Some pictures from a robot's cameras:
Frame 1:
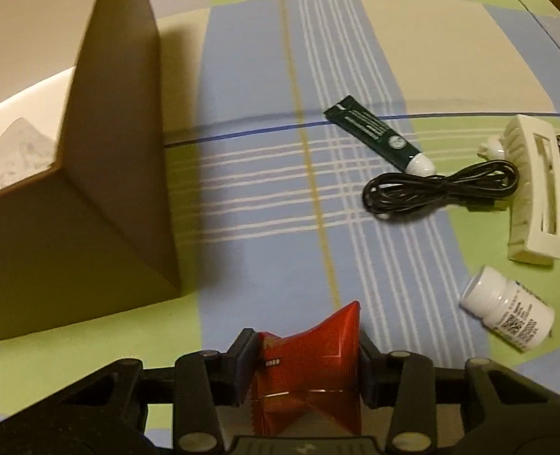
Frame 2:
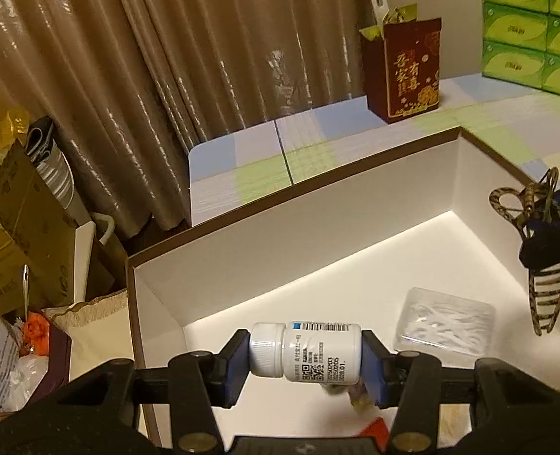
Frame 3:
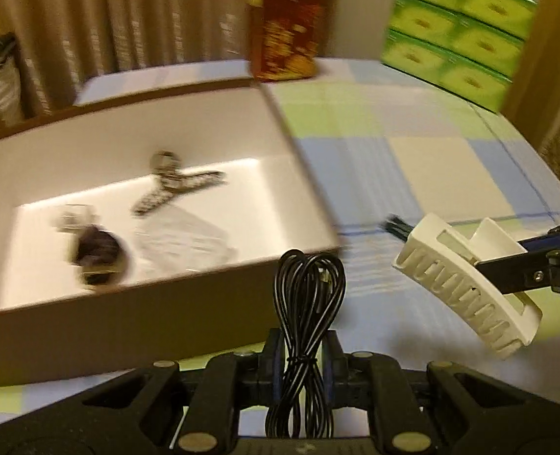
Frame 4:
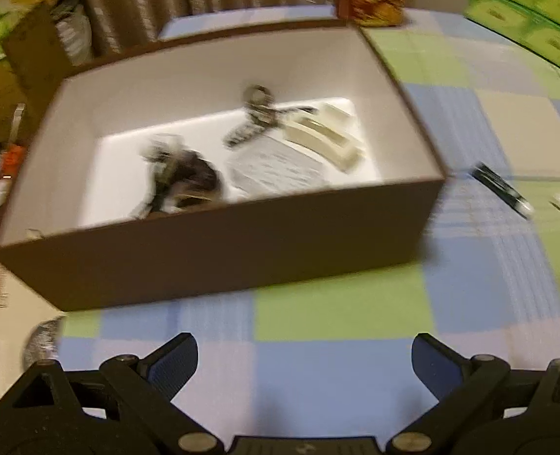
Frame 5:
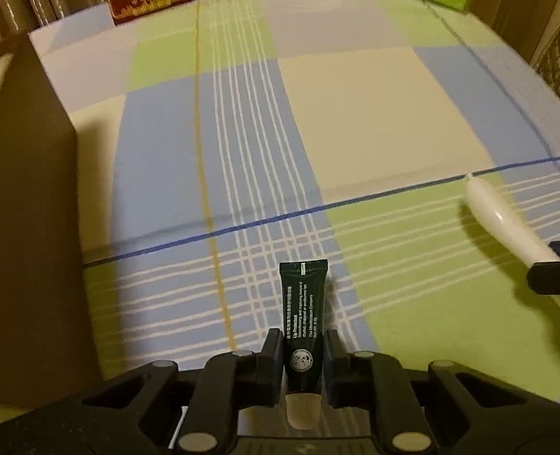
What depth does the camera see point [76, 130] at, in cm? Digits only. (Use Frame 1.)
9.3
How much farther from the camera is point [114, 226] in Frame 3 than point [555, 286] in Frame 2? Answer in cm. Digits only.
23.5
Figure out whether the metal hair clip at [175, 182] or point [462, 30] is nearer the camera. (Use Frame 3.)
metal hair clip at [175, 182]
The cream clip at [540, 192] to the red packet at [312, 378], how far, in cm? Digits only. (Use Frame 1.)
15.8
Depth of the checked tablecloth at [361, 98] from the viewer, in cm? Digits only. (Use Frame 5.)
29.3
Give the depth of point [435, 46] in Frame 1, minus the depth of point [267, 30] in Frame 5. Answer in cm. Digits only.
-8.9
